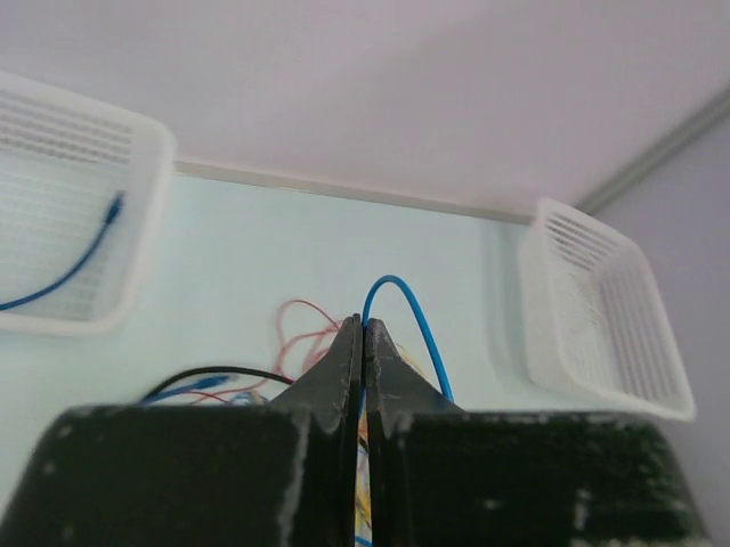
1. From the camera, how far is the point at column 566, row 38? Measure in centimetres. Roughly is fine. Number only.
55
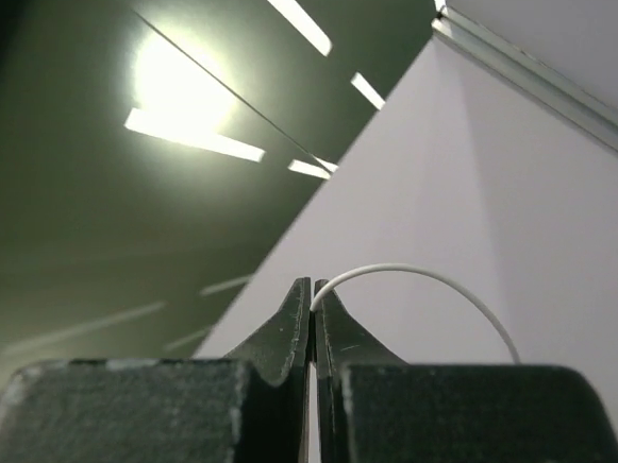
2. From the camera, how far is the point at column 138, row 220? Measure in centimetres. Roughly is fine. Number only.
129
